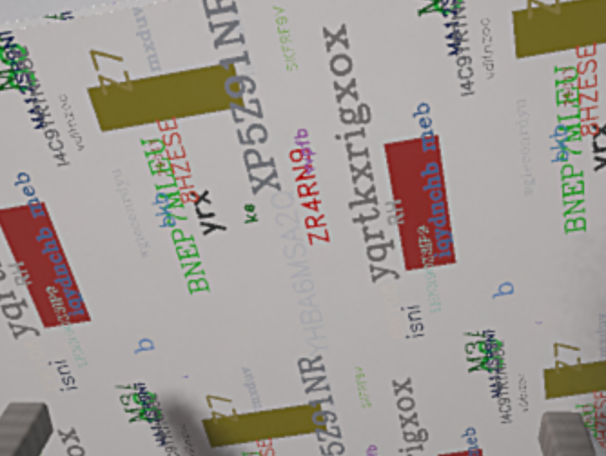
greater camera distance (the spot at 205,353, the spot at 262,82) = spot at 205,353
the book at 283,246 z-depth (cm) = 12.9
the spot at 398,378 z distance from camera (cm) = 14.1
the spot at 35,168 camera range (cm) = 12.6
